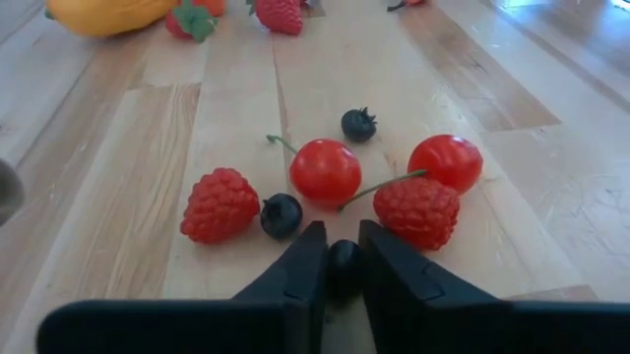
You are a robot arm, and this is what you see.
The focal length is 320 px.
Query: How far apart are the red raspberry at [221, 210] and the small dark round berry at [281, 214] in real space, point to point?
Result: 2.0 centimeters
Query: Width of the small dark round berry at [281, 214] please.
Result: 1.4 centimeters
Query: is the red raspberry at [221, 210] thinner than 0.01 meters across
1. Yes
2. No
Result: 2
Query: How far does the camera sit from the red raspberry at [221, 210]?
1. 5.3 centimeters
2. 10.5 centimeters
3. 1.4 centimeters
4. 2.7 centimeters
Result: 2
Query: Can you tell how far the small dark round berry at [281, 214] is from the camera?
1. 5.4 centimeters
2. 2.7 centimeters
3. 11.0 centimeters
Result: 3
